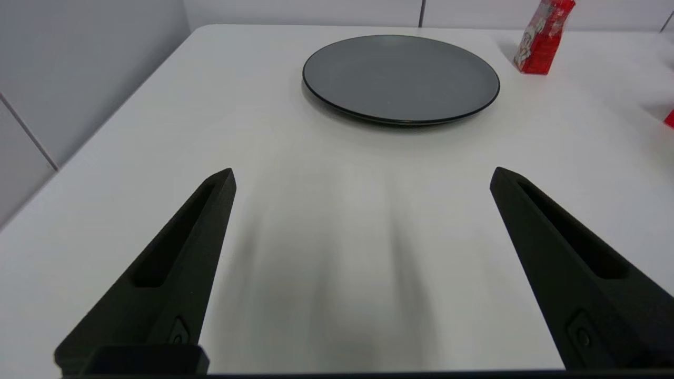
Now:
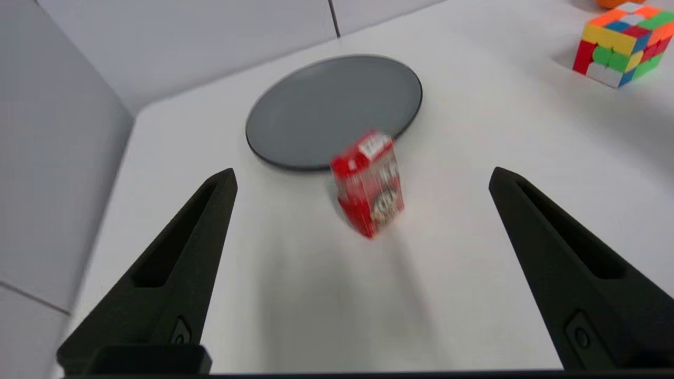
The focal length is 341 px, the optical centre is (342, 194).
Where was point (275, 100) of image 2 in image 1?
[342, 53]
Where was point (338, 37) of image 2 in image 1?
[419, 26]
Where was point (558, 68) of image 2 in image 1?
[648, 118]
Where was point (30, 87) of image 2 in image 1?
out of view
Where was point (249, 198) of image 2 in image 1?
[284, 125]
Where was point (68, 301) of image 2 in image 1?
[57, 153]
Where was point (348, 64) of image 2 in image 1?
[426, 47]
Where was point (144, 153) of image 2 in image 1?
[191, 57]
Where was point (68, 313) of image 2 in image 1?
[51, 165]
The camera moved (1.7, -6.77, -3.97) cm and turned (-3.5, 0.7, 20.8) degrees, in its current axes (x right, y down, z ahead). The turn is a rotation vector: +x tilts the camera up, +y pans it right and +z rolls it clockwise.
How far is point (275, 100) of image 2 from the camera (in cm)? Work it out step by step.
Same point in image 1: (342, 53)
Lens distortion: small
With the camera's turn undone = (342, 53) rotated by (3.5, -0.7, -20.8) degrees = (283, 39)
Parallax in y = 39 - 100 = -61 px
Pixels from centre = 39 - 194 = -155 px
Depth = (focal length * move down - pixels from centre * move ahead) / parallax = (341 * (-6.77) - (-155) * (-3.97)) / (-61) = (-2308.57 - 615.35) / (-61) = -2923.92 / (-61) = 47.9 cm
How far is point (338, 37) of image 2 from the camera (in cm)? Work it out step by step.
Same point in image 1: (419, 26)
Lens distortion: small
With the camera's turn undone = (419, 26) rotated by (3.5, -0.7, -20.8) degrees = (347, -16)
Parallax in y = -16 - 37 = -53 px
Pixels from centre = -16 - 194 = -210 px
Depth = (focal length * move down - pixels from centre * move ahead) / parallax = (341 * (-6.77) - (-210) * (-3.97)) / (-53) = (-2308.57 - 833.7) / (-53) = -3142.27 / (-53) = 59.3 cm
